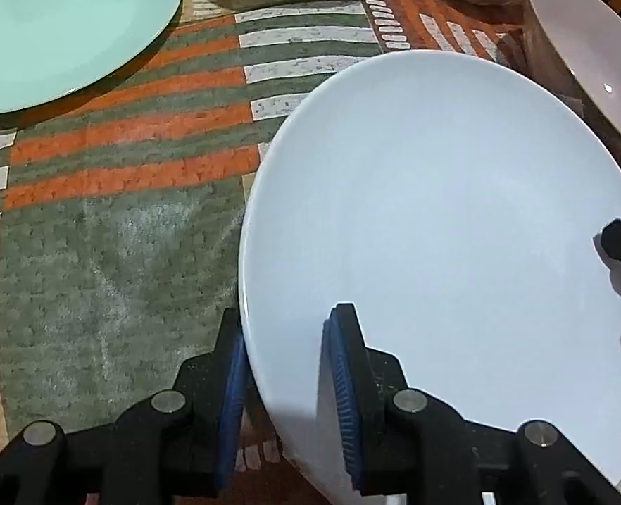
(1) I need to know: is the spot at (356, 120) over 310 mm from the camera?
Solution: No
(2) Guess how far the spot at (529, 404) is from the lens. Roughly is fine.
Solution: About 141 mm
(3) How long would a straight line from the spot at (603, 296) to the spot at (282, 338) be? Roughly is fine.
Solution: About 150 mm
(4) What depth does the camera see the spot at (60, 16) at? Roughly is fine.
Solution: About 201 mm
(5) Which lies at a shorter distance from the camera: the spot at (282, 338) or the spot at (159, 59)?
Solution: The spot at (282, 338)
